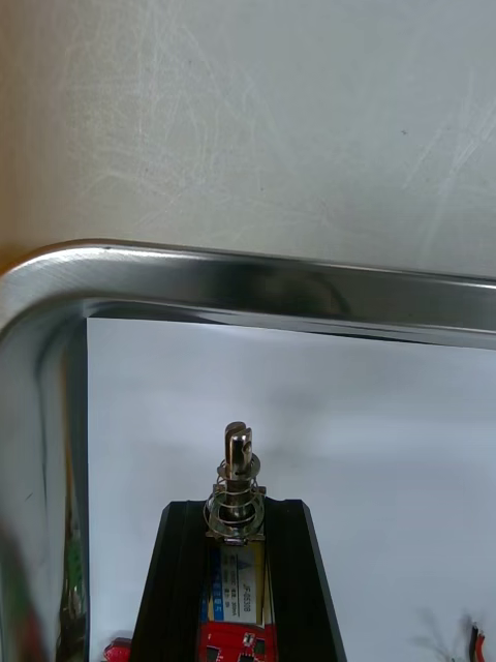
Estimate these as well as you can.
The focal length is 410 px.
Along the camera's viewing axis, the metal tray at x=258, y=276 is 3.4 inches out.
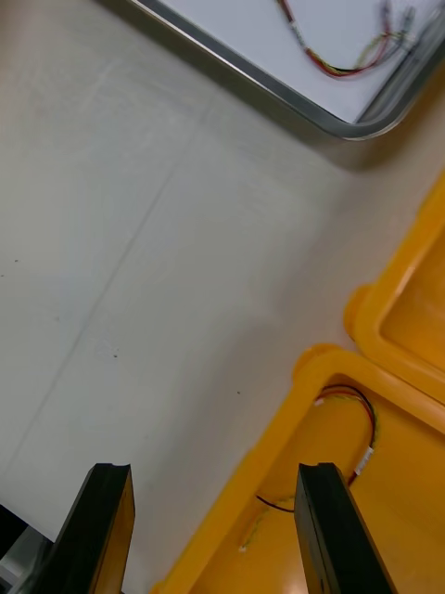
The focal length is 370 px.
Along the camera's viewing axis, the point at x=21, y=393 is 13.0 inches out.
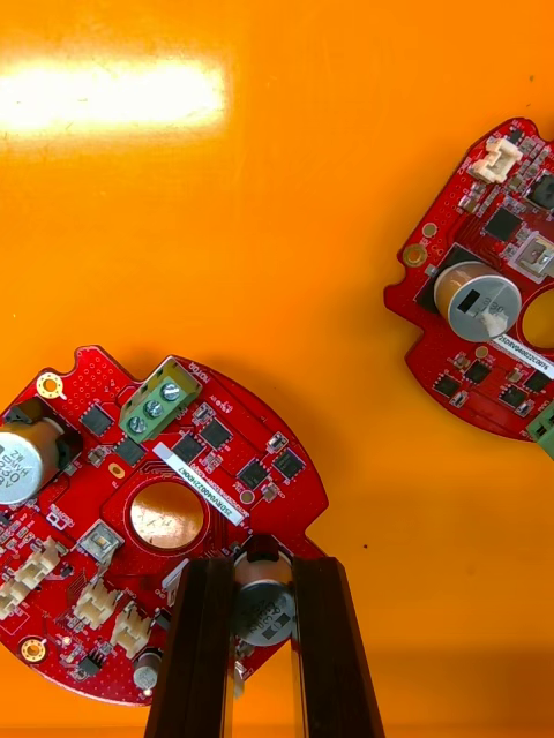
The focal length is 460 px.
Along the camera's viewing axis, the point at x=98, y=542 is 4.3 inches out.
